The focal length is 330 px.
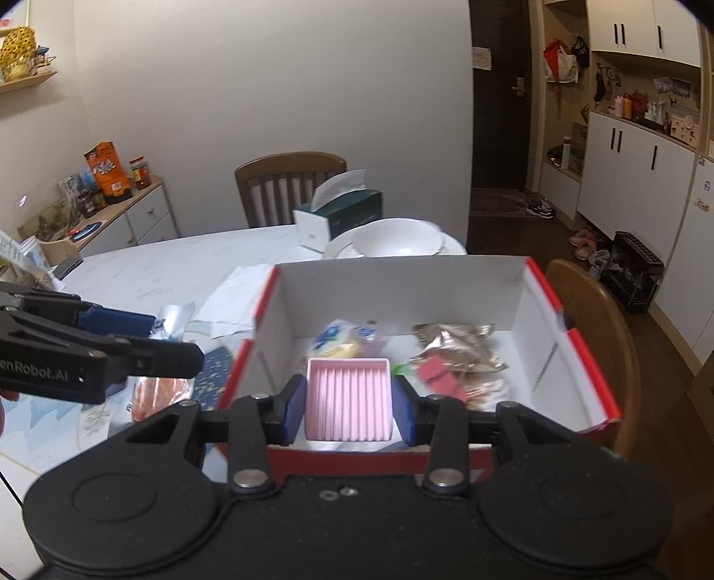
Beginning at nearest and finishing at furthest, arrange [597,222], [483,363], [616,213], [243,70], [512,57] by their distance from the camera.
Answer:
1. [483,363]
2. [243,70]
3. [616,213]
4. [597,222]
5. [512,57]

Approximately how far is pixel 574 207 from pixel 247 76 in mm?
2376

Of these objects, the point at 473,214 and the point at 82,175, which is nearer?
the point at 82,175

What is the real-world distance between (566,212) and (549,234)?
328mm

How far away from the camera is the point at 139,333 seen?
191 millimetres

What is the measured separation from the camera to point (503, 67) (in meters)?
2.06

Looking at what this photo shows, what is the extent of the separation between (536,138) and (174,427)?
3.20 m

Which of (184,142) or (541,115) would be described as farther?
(541,115)

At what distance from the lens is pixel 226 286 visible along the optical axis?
518mm

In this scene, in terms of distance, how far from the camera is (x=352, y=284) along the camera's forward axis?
357 mm

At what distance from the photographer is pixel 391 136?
44.57 inches

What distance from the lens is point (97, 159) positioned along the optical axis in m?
0.92

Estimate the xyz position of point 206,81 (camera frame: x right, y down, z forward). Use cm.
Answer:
(-54.7, -84.9, 96.5)

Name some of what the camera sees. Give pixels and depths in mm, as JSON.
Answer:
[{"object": "small pink ribbed plastic tray", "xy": [349, 396], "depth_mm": 149}, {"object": "blue-and-yellow wrapped snack", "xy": [338, 339], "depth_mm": 324}, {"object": "crinkled golden foil packet", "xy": [455, 346], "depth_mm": 314}, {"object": "marble-patterned table", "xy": [177, 273], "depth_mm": 577}, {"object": "red wrapper", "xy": [439, 374], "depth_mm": 275}]

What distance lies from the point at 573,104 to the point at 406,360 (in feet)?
9.22

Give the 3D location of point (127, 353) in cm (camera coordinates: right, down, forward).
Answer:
(-9.7, 2.1, 12.0)

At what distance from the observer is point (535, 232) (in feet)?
7.10

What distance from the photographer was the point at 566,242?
2039 mm
